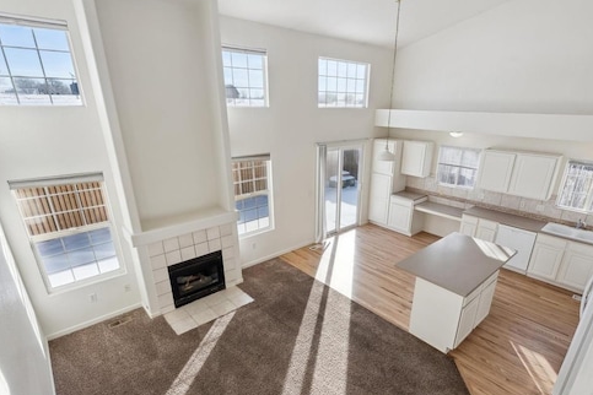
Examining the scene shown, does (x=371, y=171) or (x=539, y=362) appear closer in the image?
(x=539, y=362)

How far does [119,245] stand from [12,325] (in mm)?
2052

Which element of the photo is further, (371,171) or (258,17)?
(371,171)

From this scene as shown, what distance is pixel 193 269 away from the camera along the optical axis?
4518 millimetres

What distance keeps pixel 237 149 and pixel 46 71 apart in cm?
223

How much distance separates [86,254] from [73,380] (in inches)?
72.0

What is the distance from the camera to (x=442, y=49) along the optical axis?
228 inches

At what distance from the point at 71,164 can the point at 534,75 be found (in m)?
6.36

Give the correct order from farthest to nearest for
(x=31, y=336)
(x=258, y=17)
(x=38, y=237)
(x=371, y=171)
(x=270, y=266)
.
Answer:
1. (x=371, y=171)
2. (x=270, y=266)
3. (x=258, y=17)
4. (x=38, y=237)
5. (x=31, y=336)

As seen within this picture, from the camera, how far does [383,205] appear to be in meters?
6.96

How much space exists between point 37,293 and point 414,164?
6306 mm

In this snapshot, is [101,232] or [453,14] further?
[453,14]

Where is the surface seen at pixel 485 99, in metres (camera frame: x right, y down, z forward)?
(3.24, -1.64, 5.33)

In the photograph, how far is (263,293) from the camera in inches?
184

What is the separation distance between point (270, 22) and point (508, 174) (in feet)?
14.6

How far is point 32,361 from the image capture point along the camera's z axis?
2543 millimetres

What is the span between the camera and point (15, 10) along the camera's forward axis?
3297mm

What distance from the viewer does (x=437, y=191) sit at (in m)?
6.50

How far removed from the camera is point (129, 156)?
13.3ft

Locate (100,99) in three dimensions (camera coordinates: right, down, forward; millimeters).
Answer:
(-2056, -1011, 3627)

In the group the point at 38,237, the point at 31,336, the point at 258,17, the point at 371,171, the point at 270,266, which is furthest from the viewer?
the point at 371,171

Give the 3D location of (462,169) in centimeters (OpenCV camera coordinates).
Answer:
(325, -52, 602)

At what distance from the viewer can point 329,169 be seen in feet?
20.7
